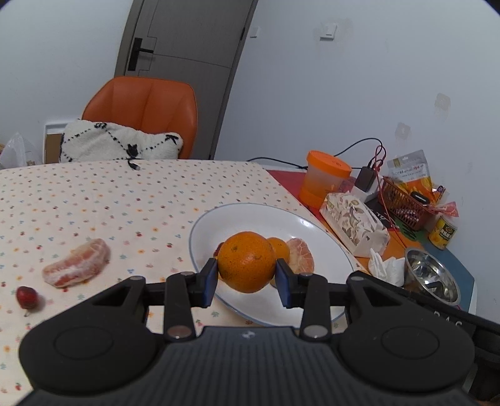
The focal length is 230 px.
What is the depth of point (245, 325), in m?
0.210
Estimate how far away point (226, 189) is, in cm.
44.7
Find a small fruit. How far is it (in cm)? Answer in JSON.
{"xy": [245, 258], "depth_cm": 13.7}
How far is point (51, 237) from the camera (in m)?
0.212
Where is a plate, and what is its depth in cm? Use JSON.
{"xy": [262, 306], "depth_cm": 23.1}
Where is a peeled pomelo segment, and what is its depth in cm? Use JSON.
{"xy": [86, 261], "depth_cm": 19.0}
